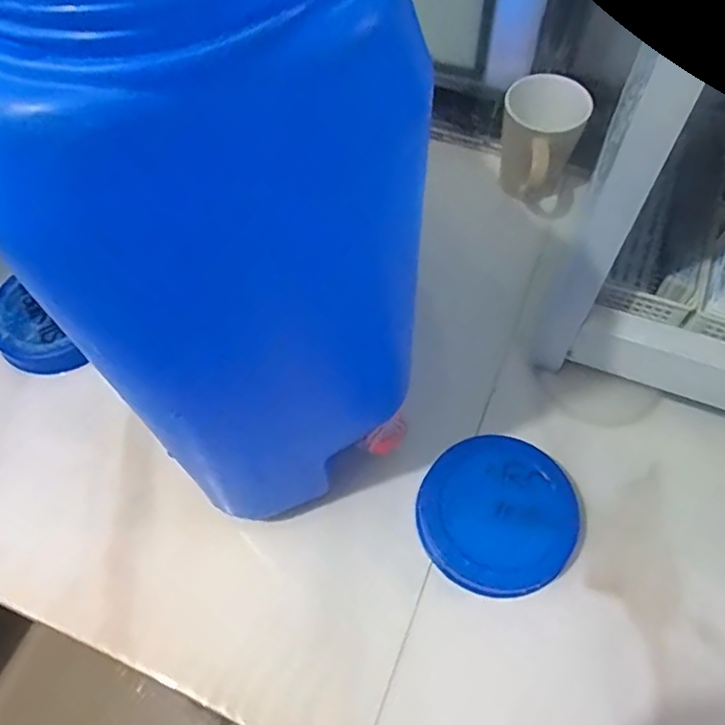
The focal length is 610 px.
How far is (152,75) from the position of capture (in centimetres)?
15.6

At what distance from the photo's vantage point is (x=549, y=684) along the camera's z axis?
0.43 m

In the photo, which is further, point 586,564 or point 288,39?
point 586,564

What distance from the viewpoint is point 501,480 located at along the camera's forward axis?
0.48m

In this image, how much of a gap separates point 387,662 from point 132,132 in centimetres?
39.6

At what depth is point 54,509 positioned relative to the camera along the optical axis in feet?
1.67

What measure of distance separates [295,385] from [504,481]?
21.2 centimetres

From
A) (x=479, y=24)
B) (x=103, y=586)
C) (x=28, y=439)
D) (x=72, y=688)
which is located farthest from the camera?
(x=72, y=688)

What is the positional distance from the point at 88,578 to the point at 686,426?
1.675 feet

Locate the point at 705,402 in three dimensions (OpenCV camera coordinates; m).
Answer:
(0.266, 0.031, 0.470)

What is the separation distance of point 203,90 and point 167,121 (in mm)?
16

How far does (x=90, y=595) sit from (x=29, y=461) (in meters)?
0.14

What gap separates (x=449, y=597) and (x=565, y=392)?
20.2cm

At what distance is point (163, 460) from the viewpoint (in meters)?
0.52

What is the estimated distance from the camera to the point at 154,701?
47.69 inches

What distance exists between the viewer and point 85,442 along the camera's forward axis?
53.7cm

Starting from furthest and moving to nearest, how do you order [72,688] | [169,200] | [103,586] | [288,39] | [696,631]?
[72,688]
[103,586]
[696,631]
[169,200]
[288,39]

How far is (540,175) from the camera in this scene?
56.4 centimetres

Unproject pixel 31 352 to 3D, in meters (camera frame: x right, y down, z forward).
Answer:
(-0.301, -0.009, 0.551)

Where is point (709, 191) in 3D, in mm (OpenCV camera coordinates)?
(300, -148, 524)

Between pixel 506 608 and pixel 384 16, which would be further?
pixel 506 608

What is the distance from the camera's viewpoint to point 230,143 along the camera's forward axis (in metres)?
0.20

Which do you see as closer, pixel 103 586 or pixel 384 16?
pixel 384 16
